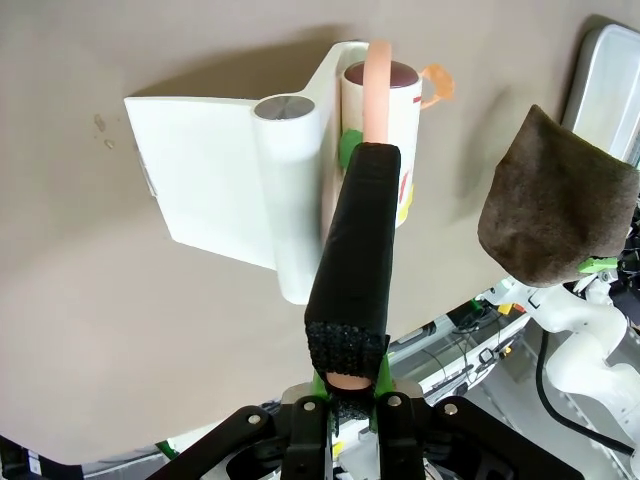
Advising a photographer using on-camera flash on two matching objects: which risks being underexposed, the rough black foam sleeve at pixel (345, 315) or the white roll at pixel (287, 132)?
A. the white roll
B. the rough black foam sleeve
A
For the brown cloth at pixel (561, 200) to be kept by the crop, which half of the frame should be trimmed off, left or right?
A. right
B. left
B
